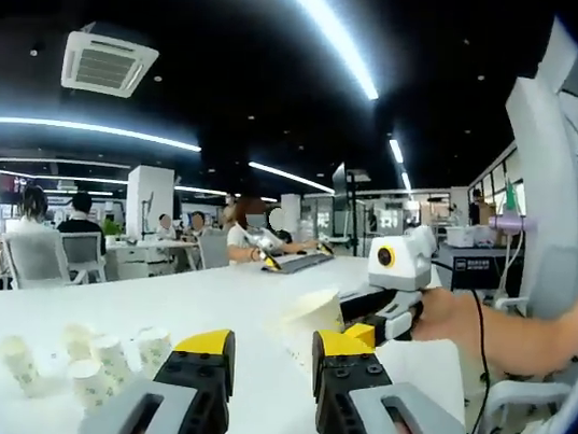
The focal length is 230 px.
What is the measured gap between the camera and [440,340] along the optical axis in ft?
1.197

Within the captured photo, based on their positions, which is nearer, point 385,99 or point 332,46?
point 332,46

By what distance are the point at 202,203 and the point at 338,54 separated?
4.638 m

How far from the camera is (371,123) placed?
3271 mm

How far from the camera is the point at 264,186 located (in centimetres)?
544.1

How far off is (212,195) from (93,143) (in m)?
3.186

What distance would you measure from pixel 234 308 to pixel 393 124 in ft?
11.950

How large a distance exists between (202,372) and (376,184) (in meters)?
5.727

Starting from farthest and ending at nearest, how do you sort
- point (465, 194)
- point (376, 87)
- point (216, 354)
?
1. point (465, 194)
2. point (376, 87)
3. point (216, 354)

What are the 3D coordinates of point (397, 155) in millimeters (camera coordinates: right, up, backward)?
(2307, 1317, -4341)

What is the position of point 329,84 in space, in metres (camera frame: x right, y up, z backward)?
(0.514, 1.627, -2.439)

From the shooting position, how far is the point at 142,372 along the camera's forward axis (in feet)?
0.841

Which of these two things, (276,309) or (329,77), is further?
(329,77)

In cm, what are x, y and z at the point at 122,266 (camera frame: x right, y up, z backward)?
(-181.6, -51.9, -196.5)

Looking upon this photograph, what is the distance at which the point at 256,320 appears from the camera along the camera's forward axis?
0.552m

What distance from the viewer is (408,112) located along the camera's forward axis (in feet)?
9.170

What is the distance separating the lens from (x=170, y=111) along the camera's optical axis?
2786 millimetres

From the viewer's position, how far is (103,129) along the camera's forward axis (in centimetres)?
256.6

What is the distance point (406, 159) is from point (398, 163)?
0.249 meters

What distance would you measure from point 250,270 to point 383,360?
3.195 feet

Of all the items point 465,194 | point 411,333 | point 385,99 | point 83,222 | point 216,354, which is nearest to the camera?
point 216,354

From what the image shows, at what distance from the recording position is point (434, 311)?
0.224 metres

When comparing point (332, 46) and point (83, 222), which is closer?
point (83, 222)
